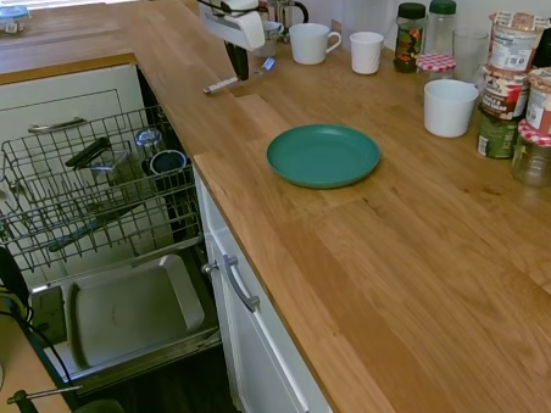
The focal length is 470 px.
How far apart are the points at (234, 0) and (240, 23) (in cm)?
4.6
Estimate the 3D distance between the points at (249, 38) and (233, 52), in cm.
11.8
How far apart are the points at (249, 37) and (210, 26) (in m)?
0.164
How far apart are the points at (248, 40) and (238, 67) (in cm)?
13.0
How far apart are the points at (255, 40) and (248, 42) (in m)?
0.015
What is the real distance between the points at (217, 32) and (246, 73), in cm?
11.2
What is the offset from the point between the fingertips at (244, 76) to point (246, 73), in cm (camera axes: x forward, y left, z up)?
-1.2, -0.8, 0.4
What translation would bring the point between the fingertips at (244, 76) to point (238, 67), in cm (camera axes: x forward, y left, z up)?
-2.5, 1.0, 1.5
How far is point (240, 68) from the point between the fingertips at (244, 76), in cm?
3.4
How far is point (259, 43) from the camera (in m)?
0.976
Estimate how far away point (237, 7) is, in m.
0.927
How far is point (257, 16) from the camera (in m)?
0.958
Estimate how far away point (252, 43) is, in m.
0.967
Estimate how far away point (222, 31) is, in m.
1.034
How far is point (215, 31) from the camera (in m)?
1.062
